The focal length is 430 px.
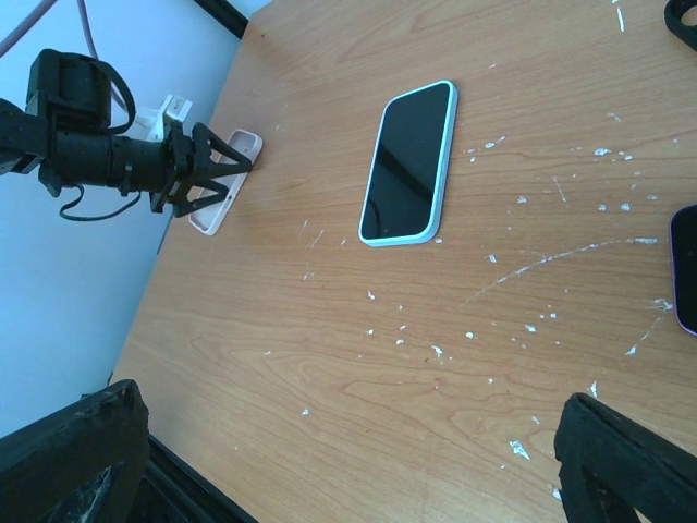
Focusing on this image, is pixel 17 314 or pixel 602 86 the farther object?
pixel 17 314

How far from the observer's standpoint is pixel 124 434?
87 millimetres

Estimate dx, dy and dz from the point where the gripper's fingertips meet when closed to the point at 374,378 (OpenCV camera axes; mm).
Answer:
(19, 59, 233)

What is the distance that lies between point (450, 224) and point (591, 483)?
261mm

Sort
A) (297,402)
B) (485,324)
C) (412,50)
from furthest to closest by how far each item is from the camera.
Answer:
1. (412,50)
2. (297,402)
3. (485,324)

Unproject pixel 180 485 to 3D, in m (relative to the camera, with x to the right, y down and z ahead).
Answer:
(-0.172, 0.232, 0.433)

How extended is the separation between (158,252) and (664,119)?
0.689 m

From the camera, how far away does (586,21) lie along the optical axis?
315mm

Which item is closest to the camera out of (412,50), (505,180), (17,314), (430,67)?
(505,180)

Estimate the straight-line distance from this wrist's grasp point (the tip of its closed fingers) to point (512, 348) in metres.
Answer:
0.202

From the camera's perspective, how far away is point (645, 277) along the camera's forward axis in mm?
234

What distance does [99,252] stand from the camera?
2.265 ft

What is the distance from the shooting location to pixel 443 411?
28.3 centimetres

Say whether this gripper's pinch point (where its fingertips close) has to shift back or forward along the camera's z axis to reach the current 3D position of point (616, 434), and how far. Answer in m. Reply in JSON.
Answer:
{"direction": "back", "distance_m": 0.021}

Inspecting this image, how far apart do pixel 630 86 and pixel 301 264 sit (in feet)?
1.002

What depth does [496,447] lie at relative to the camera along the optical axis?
254 millimetres

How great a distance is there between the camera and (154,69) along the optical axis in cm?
73.7

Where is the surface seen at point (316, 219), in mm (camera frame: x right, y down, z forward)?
(-33, -41, 444)

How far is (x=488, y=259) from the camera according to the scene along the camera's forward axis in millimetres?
300

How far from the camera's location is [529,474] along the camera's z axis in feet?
0.779

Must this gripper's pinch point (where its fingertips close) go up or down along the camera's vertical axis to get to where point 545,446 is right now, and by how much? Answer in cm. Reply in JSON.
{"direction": "down", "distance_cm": 7.2}

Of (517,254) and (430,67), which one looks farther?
(430,67)

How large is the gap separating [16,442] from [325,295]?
334 mm

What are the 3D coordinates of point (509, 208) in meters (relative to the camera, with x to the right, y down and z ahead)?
(0.115, -0.036, 0.303)

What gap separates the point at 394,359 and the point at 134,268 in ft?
1.889

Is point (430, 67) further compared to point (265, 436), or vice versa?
point (430, 67)

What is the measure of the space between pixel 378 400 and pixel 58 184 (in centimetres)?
37.3
